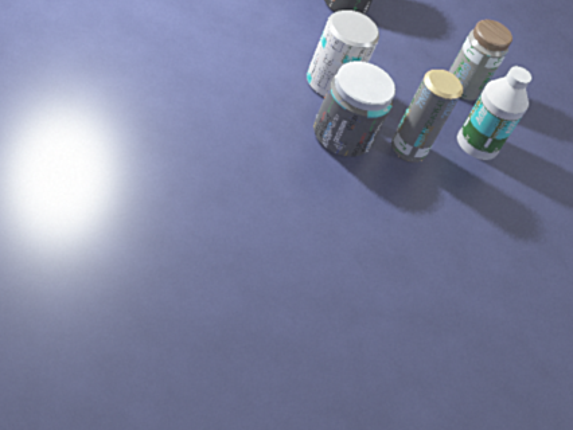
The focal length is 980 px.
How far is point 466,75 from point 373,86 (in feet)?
0.744

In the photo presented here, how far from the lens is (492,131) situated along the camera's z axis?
4.463 ft

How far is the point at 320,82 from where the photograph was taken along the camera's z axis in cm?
137.7

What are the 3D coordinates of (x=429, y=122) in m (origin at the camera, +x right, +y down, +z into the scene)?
(0.189, -0.122, 1.297)

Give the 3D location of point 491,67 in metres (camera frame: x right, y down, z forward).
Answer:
(0.298, -0.214, 1.423)

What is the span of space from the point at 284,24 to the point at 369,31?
0.598ft

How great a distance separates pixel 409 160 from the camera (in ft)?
4.441

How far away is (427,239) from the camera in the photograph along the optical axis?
4.192 feet

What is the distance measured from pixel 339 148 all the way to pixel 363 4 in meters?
0.310

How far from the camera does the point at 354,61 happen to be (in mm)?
1337

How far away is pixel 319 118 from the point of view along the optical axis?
4.328ft

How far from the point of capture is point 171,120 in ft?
4.216

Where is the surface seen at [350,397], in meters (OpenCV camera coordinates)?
(0.071, 0.202, 1.098)

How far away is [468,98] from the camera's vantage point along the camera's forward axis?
146.9cm

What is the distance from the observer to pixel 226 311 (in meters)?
1.123
